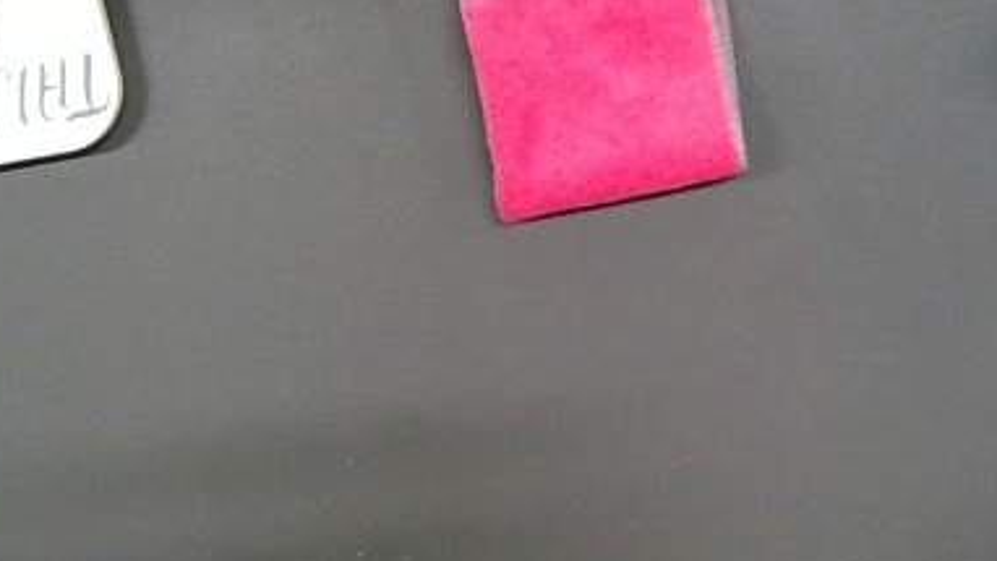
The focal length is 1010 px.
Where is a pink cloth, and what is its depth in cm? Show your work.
Pixel: (606, 76)
Edge pixels: (481, 93), (728, 48)
Apparent size = √((728 − 481)² + (93 − 48)²) = 251 px
Real size ≈ 11.5 cm
Depth = focal length × real size / apparent size = 1010 × 11.5 / 251 = 46.3 cm
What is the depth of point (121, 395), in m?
0.544
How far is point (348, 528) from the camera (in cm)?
54.7
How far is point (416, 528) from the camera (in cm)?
54.3
